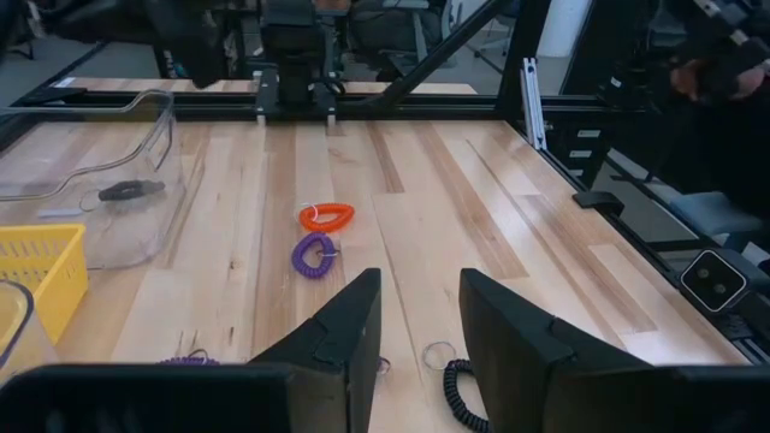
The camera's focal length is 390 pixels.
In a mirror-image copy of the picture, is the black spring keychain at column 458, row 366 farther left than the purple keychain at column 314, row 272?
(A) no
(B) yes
(B)
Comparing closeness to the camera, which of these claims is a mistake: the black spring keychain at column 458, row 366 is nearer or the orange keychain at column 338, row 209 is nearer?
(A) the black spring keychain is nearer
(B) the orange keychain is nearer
(B)
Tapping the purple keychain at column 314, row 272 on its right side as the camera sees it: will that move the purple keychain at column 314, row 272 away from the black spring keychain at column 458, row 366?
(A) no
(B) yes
(B)
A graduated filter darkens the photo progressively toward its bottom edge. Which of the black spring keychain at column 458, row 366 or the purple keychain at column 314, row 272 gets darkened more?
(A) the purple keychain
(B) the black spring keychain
(B)
